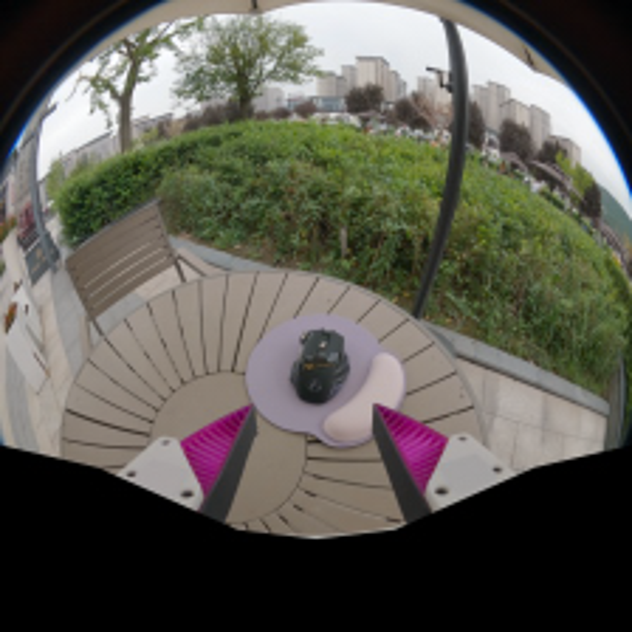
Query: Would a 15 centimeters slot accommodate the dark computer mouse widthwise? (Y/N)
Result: Y
